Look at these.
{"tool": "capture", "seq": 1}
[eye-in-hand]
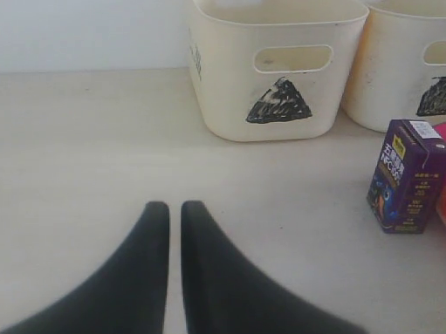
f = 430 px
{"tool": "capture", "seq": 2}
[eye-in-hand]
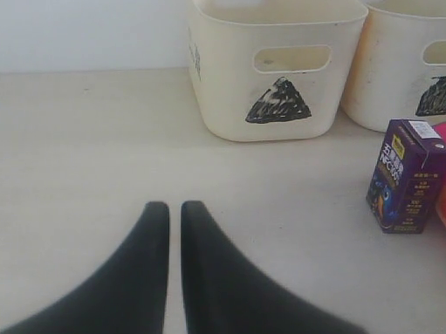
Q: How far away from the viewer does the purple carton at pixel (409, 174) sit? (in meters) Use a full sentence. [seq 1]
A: Along the camera's viewing axis, the purple carton at pixel (409, 174) is 0.336 meters out.
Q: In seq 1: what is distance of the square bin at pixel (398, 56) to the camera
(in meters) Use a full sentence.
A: The square bin at pixel (398, 56) lies at roughly 0.457 meters from the camera.
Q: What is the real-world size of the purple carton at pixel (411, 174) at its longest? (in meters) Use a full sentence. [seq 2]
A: The length of the purple carton at pixel (411, 174) is about 0.099 meters.
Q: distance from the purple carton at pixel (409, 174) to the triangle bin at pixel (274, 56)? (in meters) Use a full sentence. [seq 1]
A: Between the purple carton at pixel (409, 174) and the triangle bin at pixel (274, 56), the distance is 0.212 meters.
